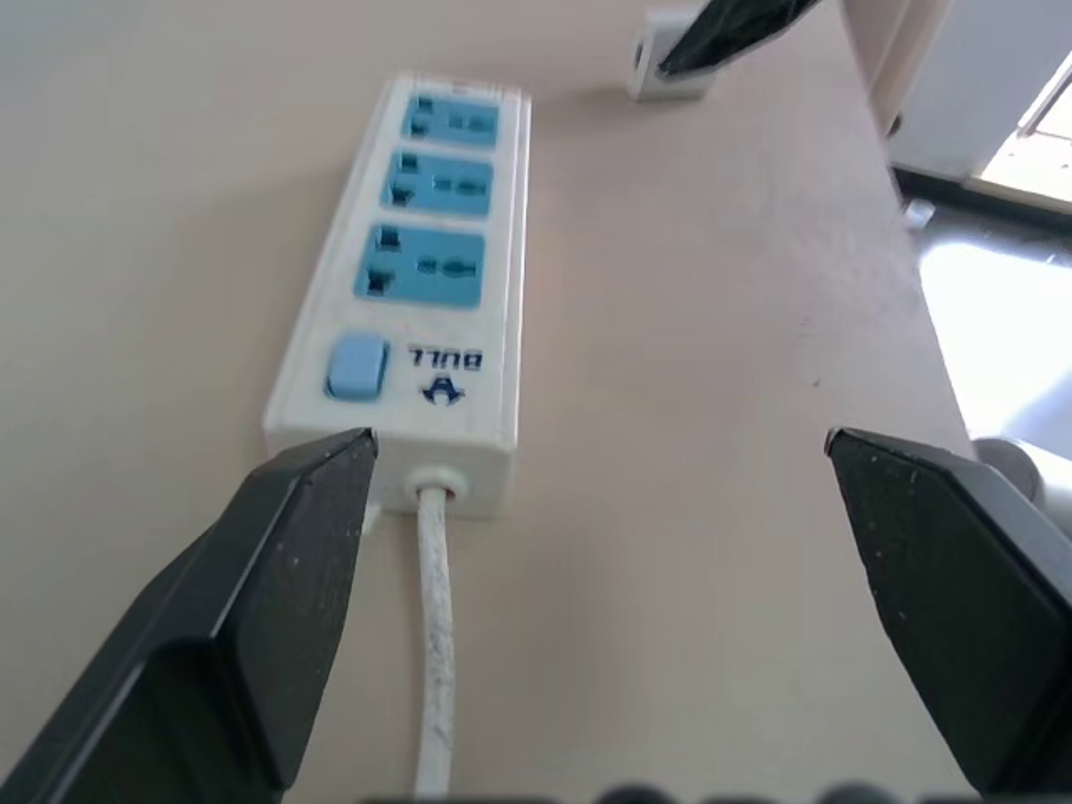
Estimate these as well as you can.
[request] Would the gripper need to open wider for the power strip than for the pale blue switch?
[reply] Yes
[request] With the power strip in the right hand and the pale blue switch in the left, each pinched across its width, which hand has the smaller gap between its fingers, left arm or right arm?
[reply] Left arm
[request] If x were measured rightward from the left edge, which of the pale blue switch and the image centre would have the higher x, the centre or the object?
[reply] The centre
